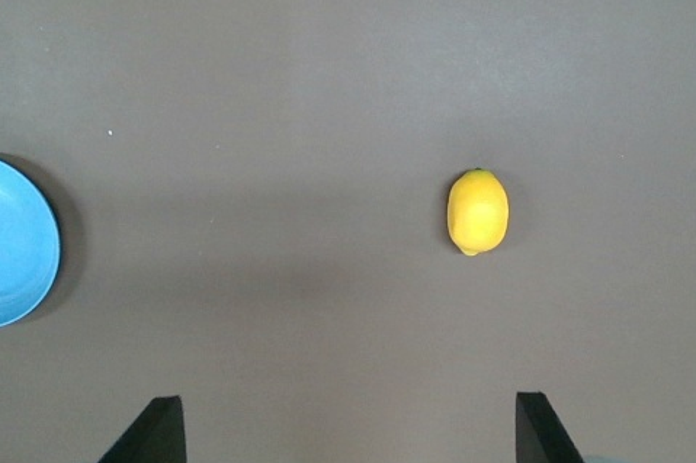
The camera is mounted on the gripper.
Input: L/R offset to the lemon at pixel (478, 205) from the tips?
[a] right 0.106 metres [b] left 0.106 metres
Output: [a] right 0.106 metres
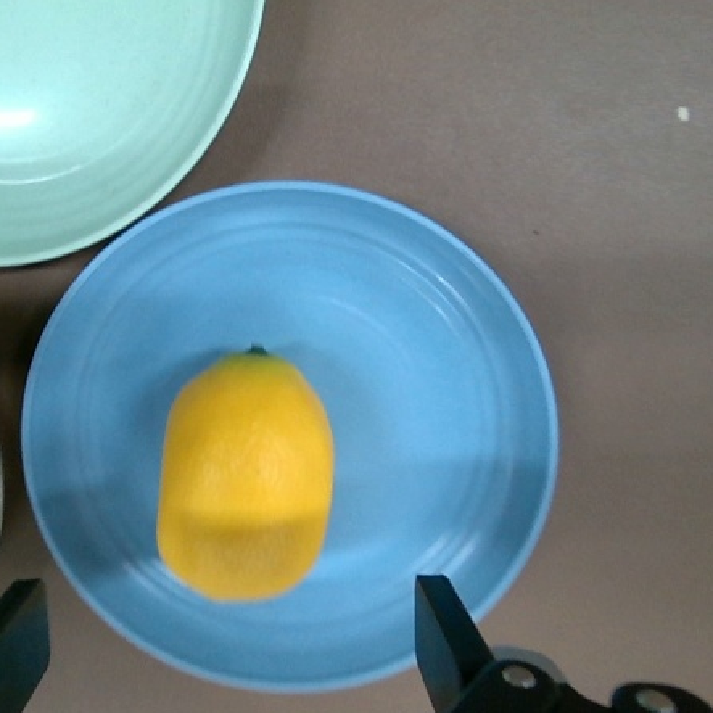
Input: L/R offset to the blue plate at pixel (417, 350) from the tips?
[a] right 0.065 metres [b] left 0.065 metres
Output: [a] right 0.065 metres
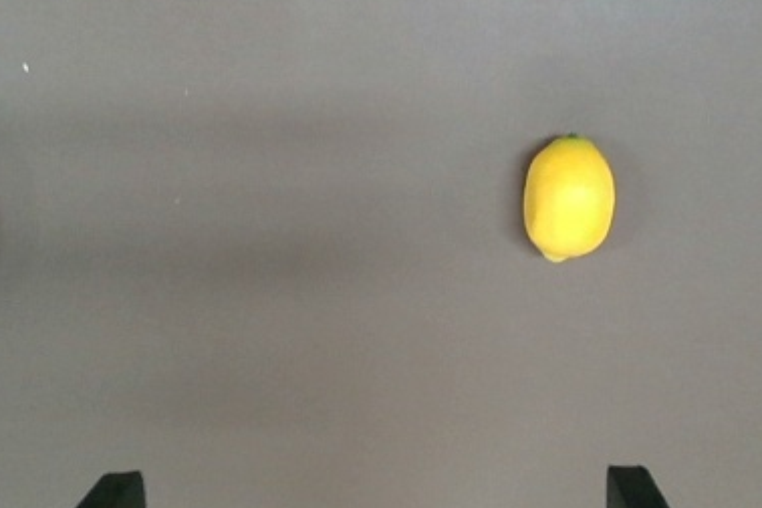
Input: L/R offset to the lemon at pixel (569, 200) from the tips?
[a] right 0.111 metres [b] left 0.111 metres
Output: [a] right 0.111 metres
